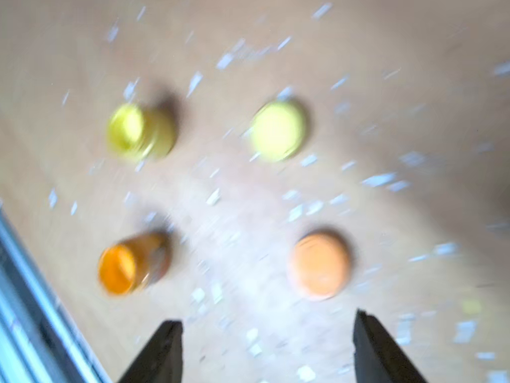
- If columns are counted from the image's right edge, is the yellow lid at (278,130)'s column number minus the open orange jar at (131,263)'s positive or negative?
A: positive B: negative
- B
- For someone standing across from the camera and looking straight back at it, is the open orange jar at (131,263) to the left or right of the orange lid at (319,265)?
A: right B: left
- A
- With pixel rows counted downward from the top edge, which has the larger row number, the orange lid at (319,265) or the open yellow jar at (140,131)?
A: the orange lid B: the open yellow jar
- A
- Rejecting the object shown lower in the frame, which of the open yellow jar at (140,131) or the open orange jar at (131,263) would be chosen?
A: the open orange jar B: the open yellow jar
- B
